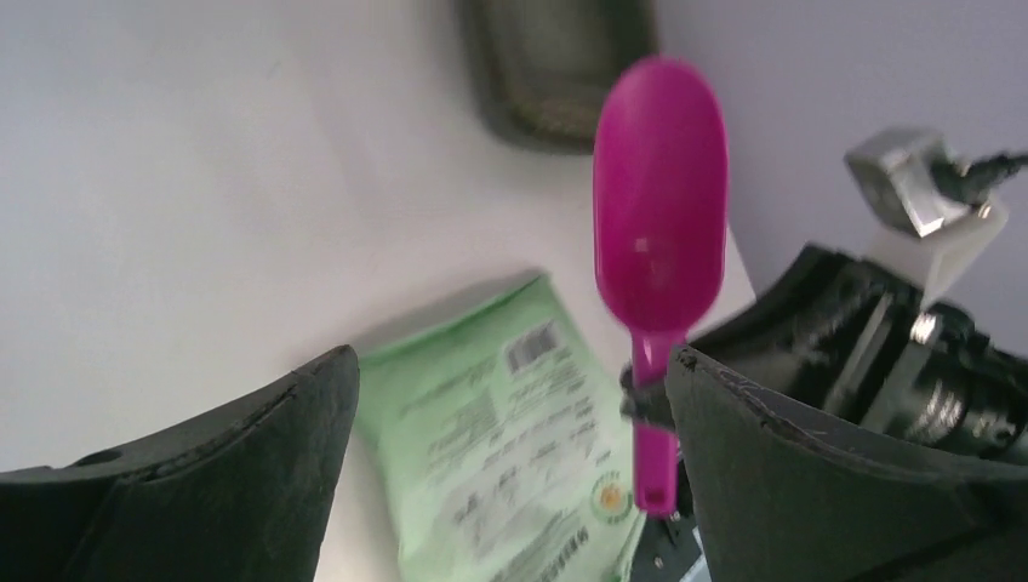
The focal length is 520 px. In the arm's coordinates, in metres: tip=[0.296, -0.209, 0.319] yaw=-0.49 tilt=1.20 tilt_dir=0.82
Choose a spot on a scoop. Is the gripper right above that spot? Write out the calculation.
Scoop: pixel (662, 140)
Spot straight below the gripper: (291, 396)
Offset right in the image: about 0.076 m
Offset up in the image: about 0.094 m
Image right, in the arm's axes = (cos(yaw), sin(yaw)) = (cos(-0.49), sin(-0.49)) = (0.882, -0.471)
Image up, in the arm's axes = (-sin(yaw), cos(yaw)) = (0.471, 0.882)
Move = offset right * image right + offset up * image up = 0.076 * (0.882, -0.471) + 0.094 * (0.471, 0.882) = (0.111, 0.047) m
Target = tip + move = (0.296, -0.209) + (0.111, 0.047) = (0.407, -0.162) m
Distance to move = sqrt(0.111^2 + 0.047^2) = 0.121 m
Lined up (within 0.02 m)? 0.121 >= 0.02, so no
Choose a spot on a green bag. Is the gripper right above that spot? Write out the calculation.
Green bag: pixel (493, 429)
Spot straight below the gripper: (291, 396)
Offset right in the image: about 0.159 m
Offset up in the image: about -0.026 m
Image right, in the arm's axes = (cos(yaw), sin(yaw)) = (cos(-0.49), sin(-0.49)) = (0.882, -0.471)
Image up, in the arm's axes = (-sin(yaw), cos(yaw)) = (0.471, 0.882)
Move = offset right * image right + offset up * image up = 0.159 * (0.882, -0.471) + (-0.026) * (0.471, 0.882) = (0.128, -0.098) m
Target = tip + move = (0.296, -0.209) + (0.128, -0.098) = (0.424, -0.307) m
Distance to move = sqrt(0.128^2 + (-0.098)^2) = 0.161 m
Lined up (within 0.02 m)? 0.161 >= 0.02, so no
